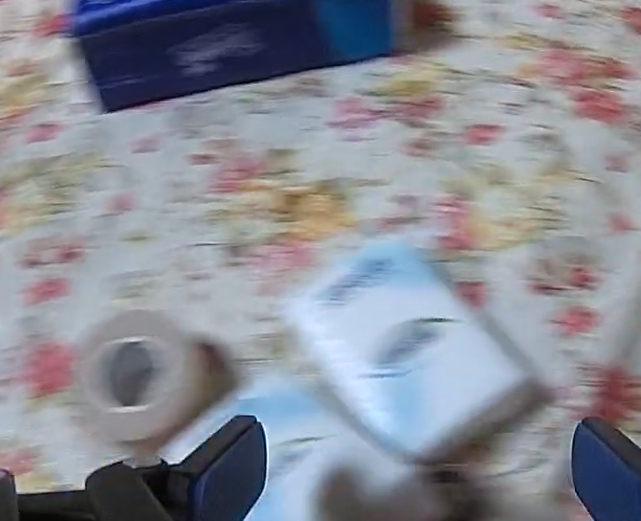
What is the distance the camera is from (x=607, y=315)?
241 mm

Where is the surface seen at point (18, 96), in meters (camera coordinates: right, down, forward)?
(-0.161, -0.084, 0.346)

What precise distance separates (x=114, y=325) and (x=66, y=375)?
0.036 meters

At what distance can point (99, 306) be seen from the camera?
26.6 centimetres

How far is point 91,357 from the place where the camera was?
230 millimetres

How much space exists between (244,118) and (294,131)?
0.025m

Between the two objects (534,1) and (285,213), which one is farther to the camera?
(534,1)

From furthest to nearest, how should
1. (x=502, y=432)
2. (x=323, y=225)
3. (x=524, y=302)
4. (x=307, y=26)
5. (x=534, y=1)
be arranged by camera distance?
1. (x=534, y=1)
2. (x=307, y=26)
3. (x=323, y=225)
4. (x=524, y=302)
5. (x=502, y=432)

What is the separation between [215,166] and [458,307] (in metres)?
0.131

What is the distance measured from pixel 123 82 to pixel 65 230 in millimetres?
75

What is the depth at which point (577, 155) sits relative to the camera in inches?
11.14

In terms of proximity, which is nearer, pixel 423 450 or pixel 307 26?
pixel 423 450

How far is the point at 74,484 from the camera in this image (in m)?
0.230

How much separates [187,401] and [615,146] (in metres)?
0.202

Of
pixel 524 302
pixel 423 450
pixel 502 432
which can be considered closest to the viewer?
pixel 423 450

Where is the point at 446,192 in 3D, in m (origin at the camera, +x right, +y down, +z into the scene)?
(0.050, -0.027, 0.280)

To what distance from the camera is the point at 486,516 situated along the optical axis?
0.209 metres

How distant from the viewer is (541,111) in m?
0.298

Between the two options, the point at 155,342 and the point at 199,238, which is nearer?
the point at 155,342

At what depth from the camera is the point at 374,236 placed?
10.71 inches

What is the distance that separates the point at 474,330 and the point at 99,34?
20.3 centimetres

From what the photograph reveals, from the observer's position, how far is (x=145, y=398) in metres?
0.220

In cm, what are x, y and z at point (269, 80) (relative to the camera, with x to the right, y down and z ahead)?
(-2.5, -8.4, 33.0)
